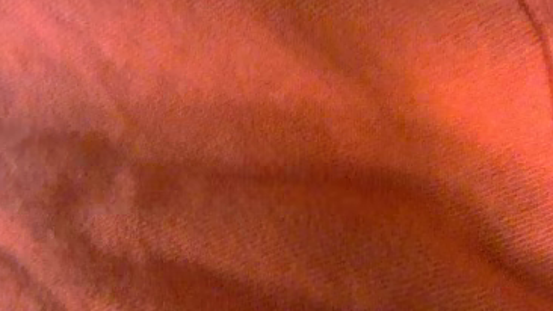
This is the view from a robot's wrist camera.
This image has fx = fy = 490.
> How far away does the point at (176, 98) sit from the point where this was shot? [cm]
9.7 cm.
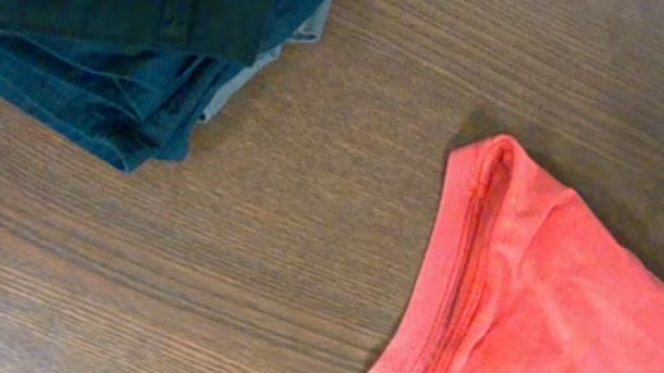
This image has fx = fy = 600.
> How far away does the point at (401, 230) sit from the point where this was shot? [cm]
31.0 cm.
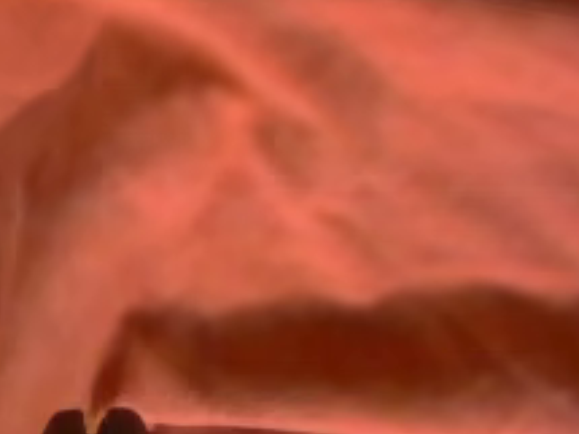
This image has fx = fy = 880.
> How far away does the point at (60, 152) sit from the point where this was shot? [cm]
18.9 cm.
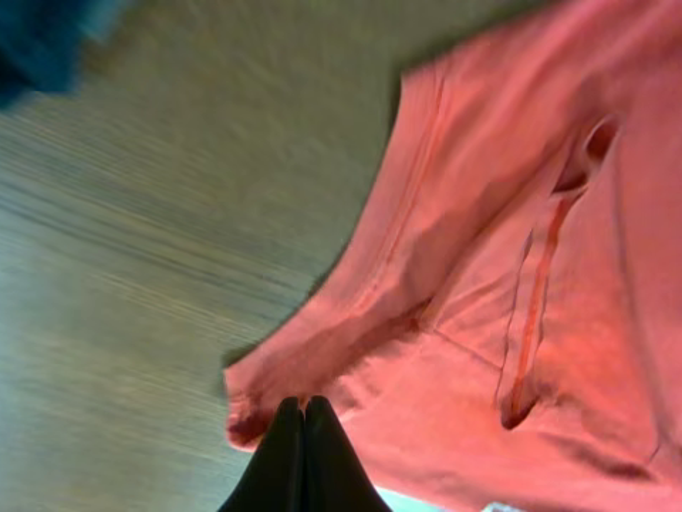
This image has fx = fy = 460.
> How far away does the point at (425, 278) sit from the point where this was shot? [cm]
26.4 cm.
